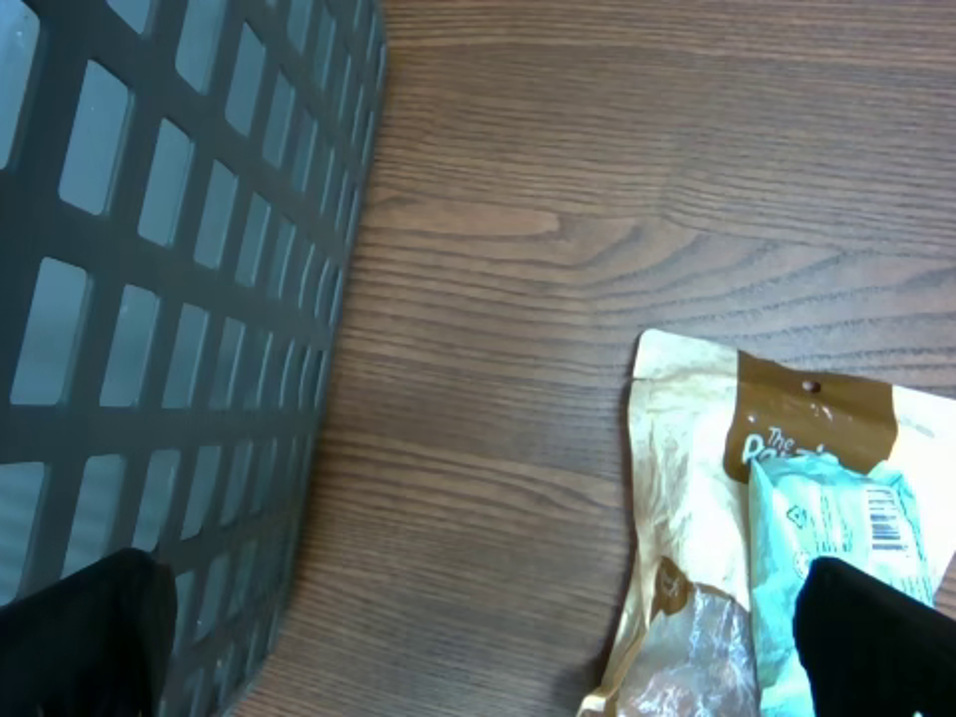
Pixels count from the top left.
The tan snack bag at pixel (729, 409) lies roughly twenty-one centimetres from the fingertips.
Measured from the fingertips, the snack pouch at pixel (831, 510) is twenty-one centimetres away.
